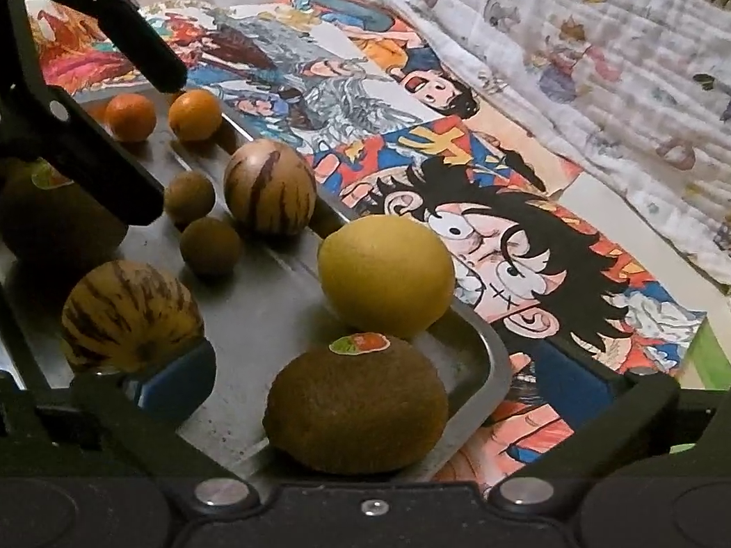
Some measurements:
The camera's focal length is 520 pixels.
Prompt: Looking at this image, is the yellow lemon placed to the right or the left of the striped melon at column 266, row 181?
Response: right

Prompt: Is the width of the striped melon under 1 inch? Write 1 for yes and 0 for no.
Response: 0

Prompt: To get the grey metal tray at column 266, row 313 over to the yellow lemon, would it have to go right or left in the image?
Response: right

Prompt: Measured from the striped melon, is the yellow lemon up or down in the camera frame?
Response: down

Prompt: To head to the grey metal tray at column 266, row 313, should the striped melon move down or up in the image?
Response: down

